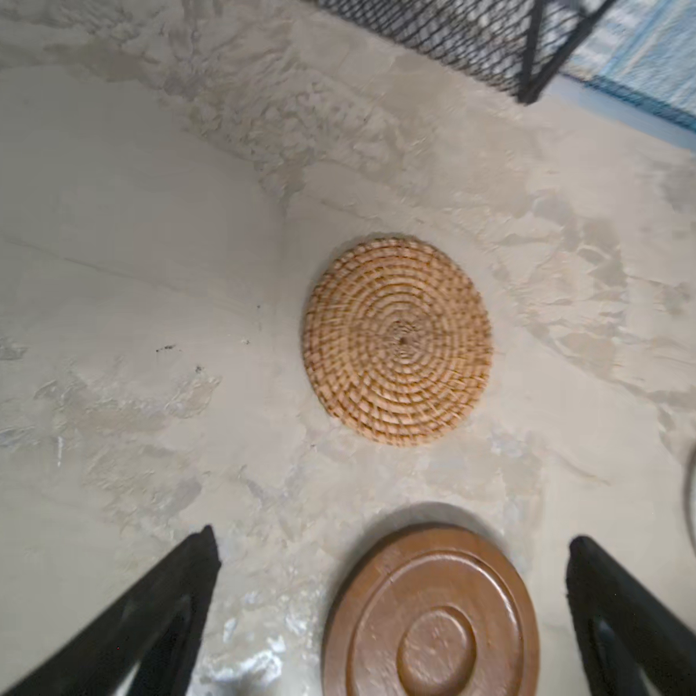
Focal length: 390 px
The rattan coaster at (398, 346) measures 0.106 metres across.
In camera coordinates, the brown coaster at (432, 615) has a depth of 0.191 metres.
